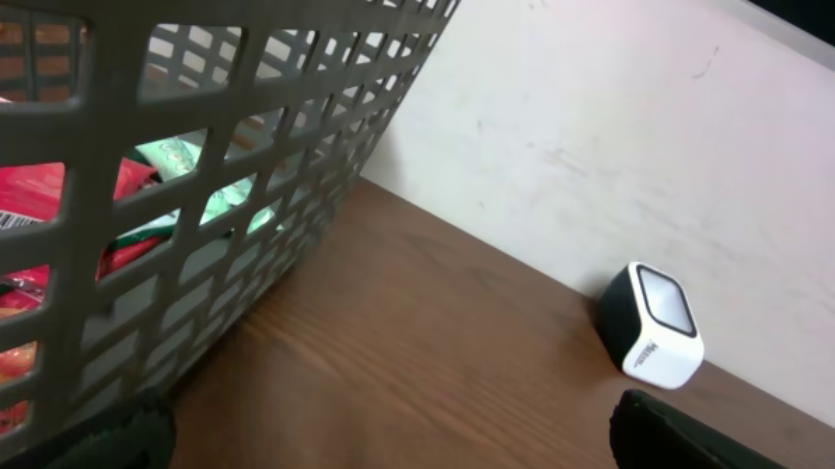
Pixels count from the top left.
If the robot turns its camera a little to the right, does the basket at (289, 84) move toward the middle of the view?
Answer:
no
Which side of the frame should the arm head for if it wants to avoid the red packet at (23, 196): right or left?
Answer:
right
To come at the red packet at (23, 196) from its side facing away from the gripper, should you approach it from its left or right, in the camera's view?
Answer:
left
